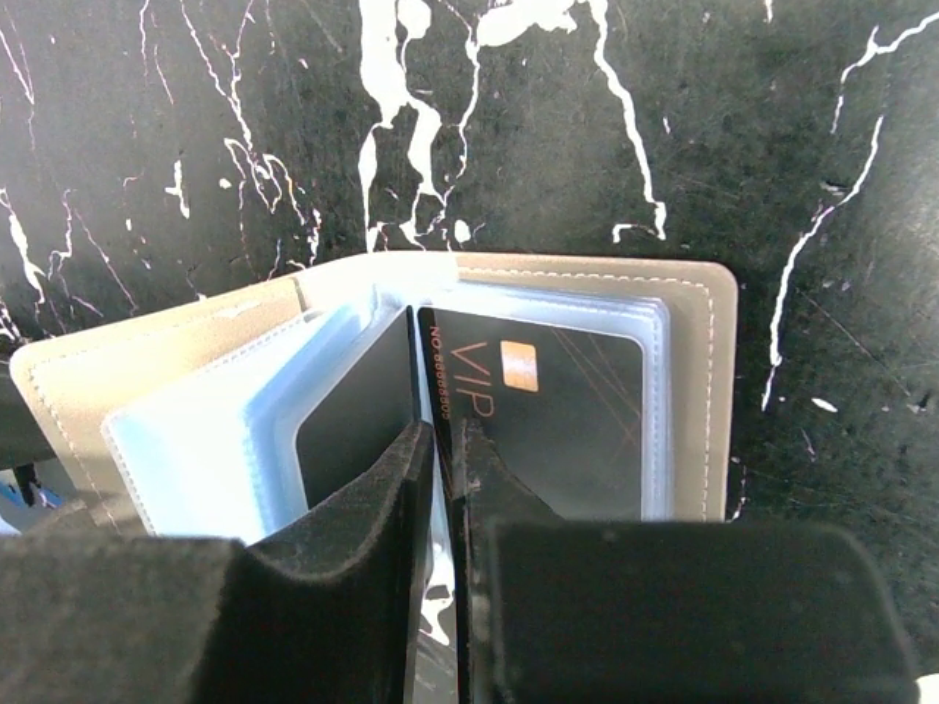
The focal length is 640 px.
Prompt: whats the distance gripper tips -> the dark credit card at (x=543, y=380)
Answer in a sentence.
Response: The dark credit card at (x=543, y=380) sits 2.8 cm from the gripper's fingertips.

